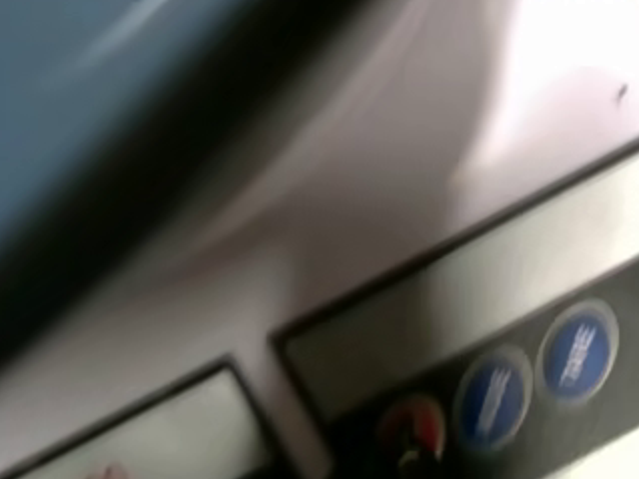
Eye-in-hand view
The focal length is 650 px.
**Question:** What depth would a depth sensor at the camera report for point (147, 37)? [mm]
**Answer:** Its depth is about 108 mm.

**Question:** Depth of point (247, 149) from the viewer? [mm]
**Answer:** I'd estimate 98 mm.

**Question:** At what distance from the camera does point (619, 77) appear? [mm]
**Answer:** Close to 89 mm.

**Question:** Need depth of point (509, 451) from the camera. [mm]
**Answer:** 95 mm.

**Question:** what is distance of point (161, 385) to the camera
[mm]
**Answer:** Maybe 98 mm.

**Question:** What's the distance to point (391, 409) from the camera position? [mm]
**Answer:** Maybe 96 mm.

**Question:** For this image, determine the depth of point (159, 155). [mm]
**Answer:** The camera is 104 mm from point (159, 155).

